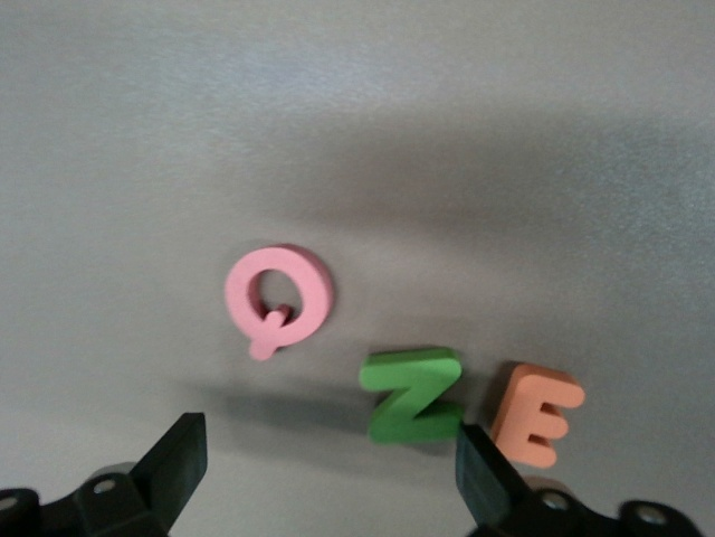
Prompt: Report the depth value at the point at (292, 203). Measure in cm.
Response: Approximately 13.5 centimeters.

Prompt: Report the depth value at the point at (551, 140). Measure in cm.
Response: Approximately 12.1 centimeters.

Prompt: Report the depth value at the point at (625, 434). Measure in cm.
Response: Approximately 14.2 centimeters.

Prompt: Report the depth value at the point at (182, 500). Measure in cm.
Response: Approximately 13.1 centimeters.

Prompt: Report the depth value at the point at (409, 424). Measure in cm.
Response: Approximately 14.2 centimeters.

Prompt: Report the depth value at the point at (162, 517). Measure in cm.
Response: Approximately 11.8 centimeters.

